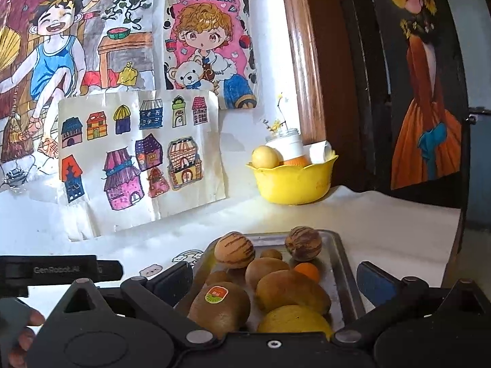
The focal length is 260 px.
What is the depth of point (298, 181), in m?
0.517
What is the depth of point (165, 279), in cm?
9.7
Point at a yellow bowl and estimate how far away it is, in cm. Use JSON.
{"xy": [284, 185], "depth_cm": 52.5}
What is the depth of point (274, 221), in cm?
49.6
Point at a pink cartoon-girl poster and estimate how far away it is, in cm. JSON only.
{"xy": [208, 45], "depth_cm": 50.1}
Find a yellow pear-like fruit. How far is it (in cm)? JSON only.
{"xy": [265, 157], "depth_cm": 50.9}
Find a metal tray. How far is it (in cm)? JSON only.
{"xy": [338, 283], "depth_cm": 27.8}
